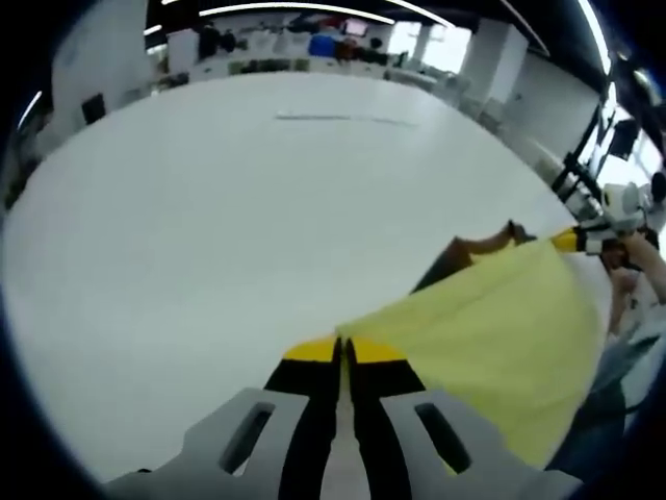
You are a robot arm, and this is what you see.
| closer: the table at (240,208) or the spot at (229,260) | the spot at (229,260) |
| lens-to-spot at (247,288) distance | 5.2 in |
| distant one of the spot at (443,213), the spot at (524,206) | the spot at (524,206) |
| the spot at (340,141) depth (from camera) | 11.1 in |
